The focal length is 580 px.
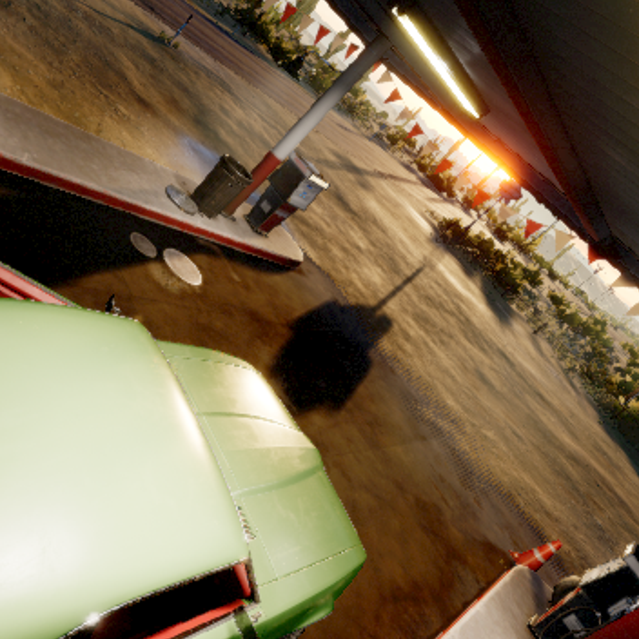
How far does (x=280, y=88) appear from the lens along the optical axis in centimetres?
2776

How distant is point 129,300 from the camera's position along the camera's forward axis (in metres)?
6.21

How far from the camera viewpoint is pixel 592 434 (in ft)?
76.5

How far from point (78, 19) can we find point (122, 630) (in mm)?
12208

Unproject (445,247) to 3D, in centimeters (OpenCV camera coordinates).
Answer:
(621, -392, 3067)

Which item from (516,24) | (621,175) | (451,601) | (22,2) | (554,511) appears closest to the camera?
(516,24)

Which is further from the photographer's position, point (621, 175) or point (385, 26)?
point (385, 26)

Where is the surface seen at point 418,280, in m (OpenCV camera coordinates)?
(3.09, -1.45, 19.70)

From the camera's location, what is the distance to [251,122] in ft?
55.6

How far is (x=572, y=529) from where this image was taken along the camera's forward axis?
43.9 feet

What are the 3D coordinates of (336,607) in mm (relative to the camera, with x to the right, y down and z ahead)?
(86, 2458, 5661)

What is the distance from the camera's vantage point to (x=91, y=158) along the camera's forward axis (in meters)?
7.32

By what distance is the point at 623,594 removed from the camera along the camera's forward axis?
746 centimetres

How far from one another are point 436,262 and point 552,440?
8.81 meters

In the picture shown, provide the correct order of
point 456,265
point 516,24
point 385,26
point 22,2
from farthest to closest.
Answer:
point 456,265 > point 22,2 > point 385,26 > point 516,24

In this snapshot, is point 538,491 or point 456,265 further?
point 456,265

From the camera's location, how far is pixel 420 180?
181ft

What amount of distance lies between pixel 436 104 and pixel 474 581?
8.33m

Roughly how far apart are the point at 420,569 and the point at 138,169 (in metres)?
6.38

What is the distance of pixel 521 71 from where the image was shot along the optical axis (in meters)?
4.49

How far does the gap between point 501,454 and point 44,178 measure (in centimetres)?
1072

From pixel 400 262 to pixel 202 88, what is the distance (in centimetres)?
850
